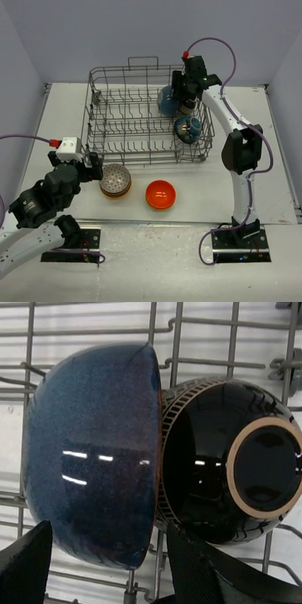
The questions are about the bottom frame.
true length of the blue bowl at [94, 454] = 4.3 in
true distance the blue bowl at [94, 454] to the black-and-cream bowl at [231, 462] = 2.8 in
